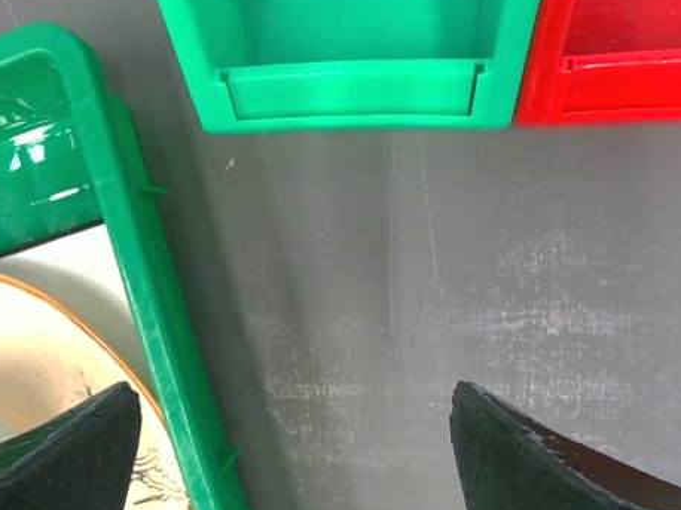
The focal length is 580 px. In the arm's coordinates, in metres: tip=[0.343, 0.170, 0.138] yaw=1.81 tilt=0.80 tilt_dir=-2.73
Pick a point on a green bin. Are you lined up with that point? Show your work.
Green bin: at (287, 40)
Where the gripper would land if it went straight down: (344, 337)
Error right in the image: about -0.025 m
Error up in the image: about 0.130 m
Image right, in the arm's axes = (cos(yaw), sin(yaw)) = (cos(1.81), sin(1.81)) = (-0.237, 0.972)
Image up, in the arm's axes = (-sin(yaw), cos(yaw)) = (-0.972, -0.237)
Move = error right * image right + error up * image up = -0.025 * (-0.237, 0.972) + 0.130 * (-0.972, -0.237) = (-0.120, -0.055) m
Goal = tip + move = (0.343, 0.170) + (-0.120, -0.055) = (0.223, 0.115) m
Distance to move = sqrt((-0.120)^2 + (-0.055)^2) = 0.132 m
Lined up (within 0.02 m)? 0.132 >= 0.02, so no
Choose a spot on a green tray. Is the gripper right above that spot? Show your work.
Green tray: at (0, 149)
Where the gripper would land if it went straight down: (344, 337)
Error right in the image: about -0.167 m
Error up in the image: about 0.088 m
Image right, in the arm's axes = (cos(yaw), sin(yaw)) = (cos(1.81), sin(1.81)) = (-0.237, 0.972)
Image up, in the arm's axes = (-sin(yaw), cos(yaw)) = (-0.972, -0.237)
Move = error right * image right + error up * image up = -0.167 * (-0.237, 0.972) + 0.088 * (-0.972, -0.237) = (-0.046, -0.183) m
Goal = tip + move = (0.343, 0.170) + (-0.046, -0.183) = (0.297, -0.013) m
Distance to move = sqrt((-0.046)^2 + (-0.183)^2) = 0.189 m
Lined up (within 0.02 m)? 0.189 >= 0.02, so no
